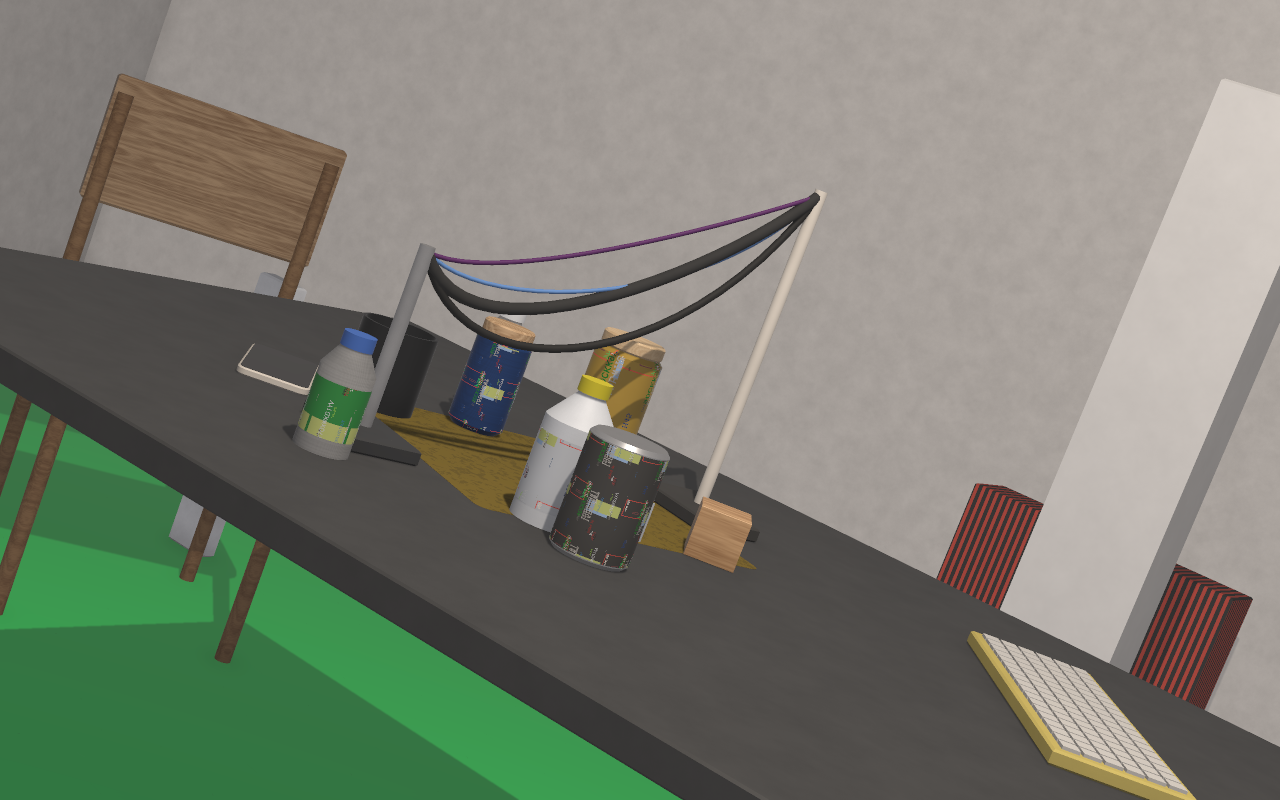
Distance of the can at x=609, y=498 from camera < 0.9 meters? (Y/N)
N
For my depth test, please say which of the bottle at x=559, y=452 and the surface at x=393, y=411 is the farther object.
That would be the surface at x=393, y=411.
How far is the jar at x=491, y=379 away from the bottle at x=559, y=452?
0.33 meters
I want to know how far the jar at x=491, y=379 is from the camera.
Somewhere near 1.94 meters.
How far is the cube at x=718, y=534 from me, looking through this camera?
Around 1.75 meters.
